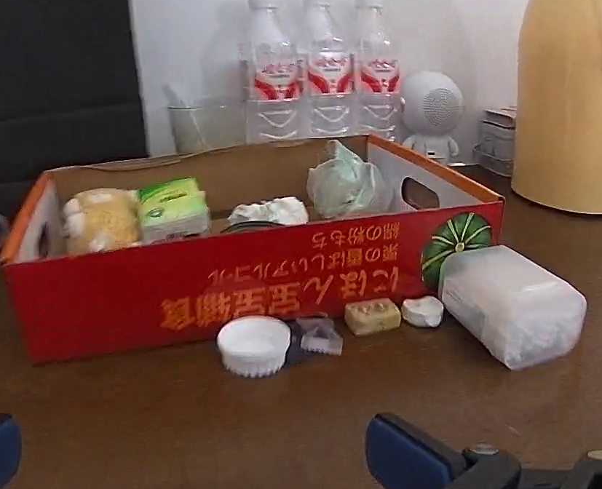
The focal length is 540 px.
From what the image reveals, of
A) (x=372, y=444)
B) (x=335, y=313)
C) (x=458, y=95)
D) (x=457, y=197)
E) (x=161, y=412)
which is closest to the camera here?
(x=372, y=444)

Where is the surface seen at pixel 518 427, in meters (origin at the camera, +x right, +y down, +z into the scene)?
(0.115, 0.089, 0.252)

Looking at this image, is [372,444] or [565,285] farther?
[565,285]

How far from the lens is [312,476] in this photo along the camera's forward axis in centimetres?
22.6

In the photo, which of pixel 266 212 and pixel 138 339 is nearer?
pixel 138 339

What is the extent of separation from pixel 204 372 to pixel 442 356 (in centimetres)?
14.0

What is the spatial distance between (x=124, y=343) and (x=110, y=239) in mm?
89

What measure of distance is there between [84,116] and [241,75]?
191 mm

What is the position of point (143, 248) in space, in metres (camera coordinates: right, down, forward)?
(-0.085, 0.002, 0.289)

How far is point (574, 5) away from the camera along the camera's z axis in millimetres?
485

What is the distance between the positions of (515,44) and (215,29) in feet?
1.38

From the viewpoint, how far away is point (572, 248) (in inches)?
18.39

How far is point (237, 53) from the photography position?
597mm

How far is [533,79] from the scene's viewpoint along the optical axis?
54.1cm

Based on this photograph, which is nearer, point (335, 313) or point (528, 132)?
point (335, 313)

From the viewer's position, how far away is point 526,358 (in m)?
0.30

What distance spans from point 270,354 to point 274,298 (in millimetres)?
43

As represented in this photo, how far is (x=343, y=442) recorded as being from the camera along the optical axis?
0.25 metres

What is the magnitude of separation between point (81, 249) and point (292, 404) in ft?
0.64

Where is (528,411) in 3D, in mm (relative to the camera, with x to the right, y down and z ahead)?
(124, 85, 263)

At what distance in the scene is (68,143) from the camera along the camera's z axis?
471 mm

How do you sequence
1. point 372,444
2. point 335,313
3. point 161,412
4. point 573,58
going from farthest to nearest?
point 573,58, point 335,313, point 161,412, point 372,444

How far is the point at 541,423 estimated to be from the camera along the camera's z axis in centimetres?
25.5
